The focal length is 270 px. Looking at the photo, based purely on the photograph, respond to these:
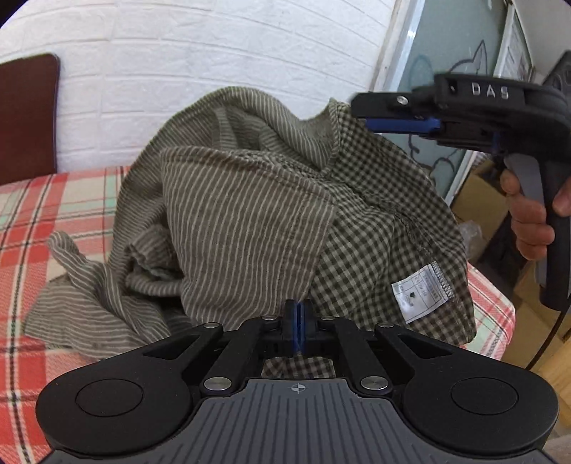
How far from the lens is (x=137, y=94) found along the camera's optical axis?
38.5cm

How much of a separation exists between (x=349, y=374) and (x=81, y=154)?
1.905 feet

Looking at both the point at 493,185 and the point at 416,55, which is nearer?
the point at 416,55

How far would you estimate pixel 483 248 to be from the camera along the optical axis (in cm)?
136.0

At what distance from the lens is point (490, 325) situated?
304 mm

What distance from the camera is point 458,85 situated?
97 millimetres

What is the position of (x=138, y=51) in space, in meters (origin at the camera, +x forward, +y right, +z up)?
(0.332, -0.295, 0.354)

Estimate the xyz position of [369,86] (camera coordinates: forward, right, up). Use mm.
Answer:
(677, 217, 465)

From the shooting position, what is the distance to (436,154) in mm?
1070

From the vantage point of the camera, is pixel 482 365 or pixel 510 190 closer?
pixel 482 365

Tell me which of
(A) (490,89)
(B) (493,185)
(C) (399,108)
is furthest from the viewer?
(B) (493,185)

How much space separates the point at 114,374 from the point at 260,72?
23.97 inches

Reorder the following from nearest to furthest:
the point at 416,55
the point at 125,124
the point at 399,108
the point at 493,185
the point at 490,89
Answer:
the point at 490,89 → the point at 399,108 → the point at 125,124 → the point at 416,55 → the point at 493,185

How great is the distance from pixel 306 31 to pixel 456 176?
1227 mm

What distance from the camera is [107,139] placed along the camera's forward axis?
0.40 meters

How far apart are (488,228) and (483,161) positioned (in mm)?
427

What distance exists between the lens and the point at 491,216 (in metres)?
1.29

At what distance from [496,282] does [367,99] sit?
1.93 m

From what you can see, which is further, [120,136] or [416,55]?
[416,55]

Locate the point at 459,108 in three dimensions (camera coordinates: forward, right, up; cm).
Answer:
(10.4, 8.3, 6.8)

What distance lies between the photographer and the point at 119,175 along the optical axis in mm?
383

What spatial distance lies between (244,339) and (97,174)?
1.543 feet

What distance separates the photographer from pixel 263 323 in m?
0.10
